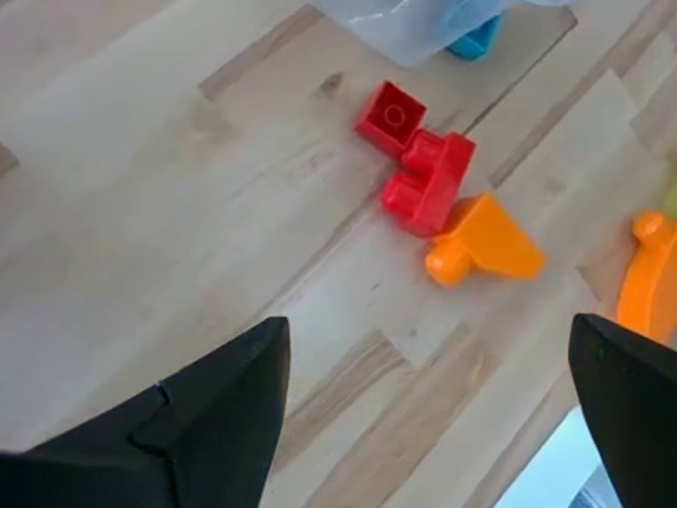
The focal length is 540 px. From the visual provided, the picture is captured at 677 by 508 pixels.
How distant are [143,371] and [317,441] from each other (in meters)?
0.108

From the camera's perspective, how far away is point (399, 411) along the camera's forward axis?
344mm

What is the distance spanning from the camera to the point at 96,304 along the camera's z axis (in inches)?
11.68

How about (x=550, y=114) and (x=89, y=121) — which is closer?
(x=89, y=121)

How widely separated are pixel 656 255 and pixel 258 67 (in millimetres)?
313

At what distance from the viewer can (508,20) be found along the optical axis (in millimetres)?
384

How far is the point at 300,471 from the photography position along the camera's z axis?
324 mm

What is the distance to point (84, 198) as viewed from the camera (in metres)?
0.297

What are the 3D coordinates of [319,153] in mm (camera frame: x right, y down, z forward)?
(-11, -62, 337)

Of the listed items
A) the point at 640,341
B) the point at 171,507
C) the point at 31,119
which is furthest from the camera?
the point at 31,119

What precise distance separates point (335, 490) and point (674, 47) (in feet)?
1.451

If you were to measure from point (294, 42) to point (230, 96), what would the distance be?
54 millimetres

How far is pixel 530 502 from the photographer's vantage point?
337 millimetres

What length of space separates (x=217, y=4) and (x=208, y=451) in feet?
1.016

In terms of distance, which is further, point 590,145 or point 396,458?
point 590,145

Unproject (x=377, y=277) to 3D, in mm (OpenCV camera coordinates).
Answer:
(25, 15, 344)

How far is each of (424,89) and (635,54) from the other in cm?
20.3

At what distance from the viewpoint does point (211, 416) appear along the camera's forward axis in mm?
72

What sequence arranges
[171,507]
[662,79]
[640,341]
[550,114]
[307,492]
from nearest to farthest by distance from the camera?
[171,507] < [640,341] < [307,492] < [550,114] < [662,79]

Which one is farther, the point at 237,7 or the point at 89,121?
the point at 237,7

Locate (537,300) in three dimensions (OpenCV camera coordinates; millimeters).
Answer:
(142, 34, 379)

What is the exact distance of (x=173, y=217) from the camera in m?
0.310

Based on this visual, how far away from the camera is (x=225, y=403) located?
0.248ft
